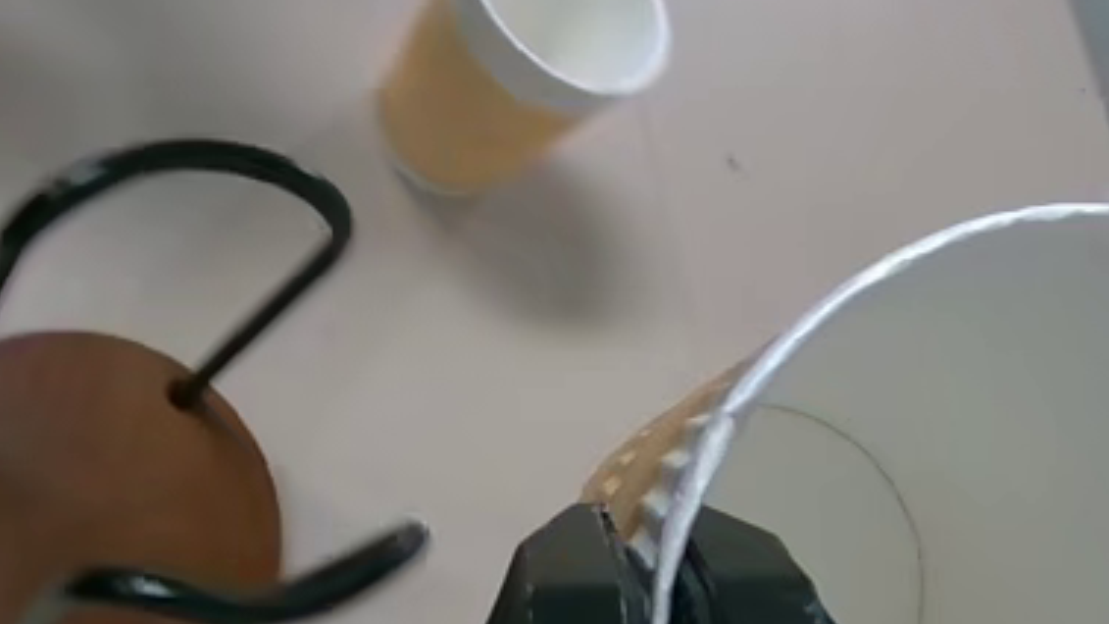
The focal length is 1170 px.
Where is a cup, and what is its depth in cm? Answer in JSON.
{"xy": [589, 22], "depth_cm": 38.1}
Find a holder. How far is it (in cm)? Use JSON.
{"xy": [66, 513], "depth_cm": 29.6}
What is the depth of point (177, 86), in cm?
36.3
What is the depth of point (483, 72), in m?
0.342
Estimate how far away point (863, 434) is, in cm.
14.5
